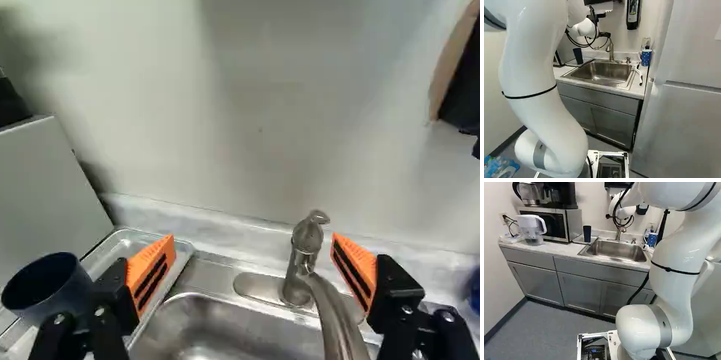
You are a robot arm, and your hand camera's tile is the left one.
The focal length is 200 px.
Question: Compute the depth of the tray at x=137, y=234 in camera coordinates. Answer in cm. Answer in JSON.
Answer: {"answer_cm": 54.4}

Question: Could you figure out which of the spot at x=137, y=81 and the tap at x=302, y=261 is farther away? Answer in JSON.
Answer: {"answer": "spot at x=137, y=81"}

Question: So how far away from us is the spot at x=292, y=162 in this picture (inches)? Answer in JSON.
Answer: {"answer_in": 14.2}

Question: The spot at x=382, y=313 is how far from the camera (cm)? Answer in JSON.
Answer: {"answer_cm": 10.1}

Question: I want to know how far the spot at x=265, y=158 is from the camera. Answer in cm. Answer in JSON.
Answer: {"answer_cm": 37.5}

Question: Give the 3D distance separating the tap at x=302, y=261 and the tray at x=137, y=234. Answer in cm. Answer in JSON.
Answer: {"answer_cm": 44.8}

